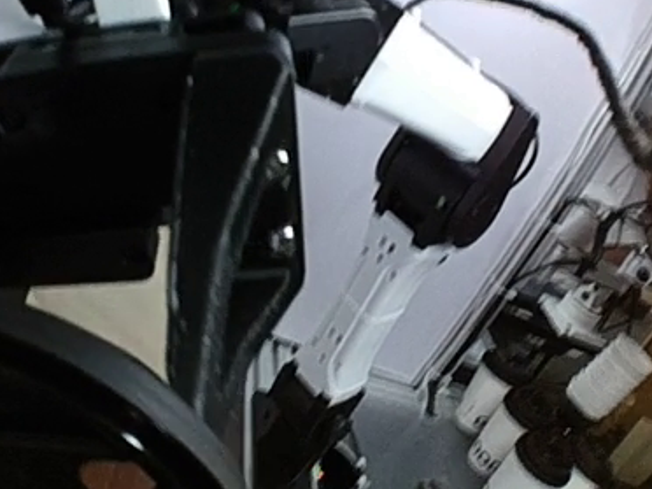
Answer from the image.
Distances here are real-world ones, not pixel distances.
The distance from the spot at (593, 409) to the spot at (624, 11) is 59 centimetres.
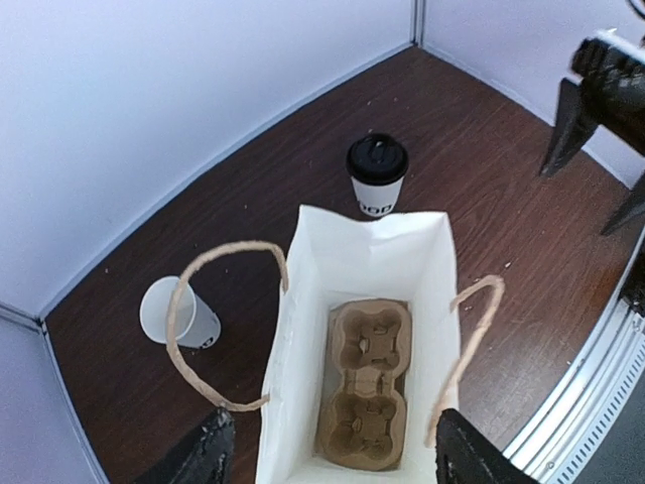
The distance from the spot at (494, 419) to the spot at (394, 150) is 40 centimetres.
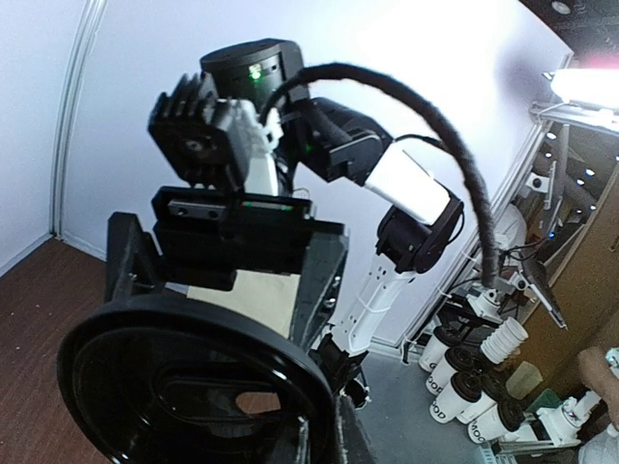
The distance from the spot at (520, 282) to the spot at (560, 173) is 35 centimetres.
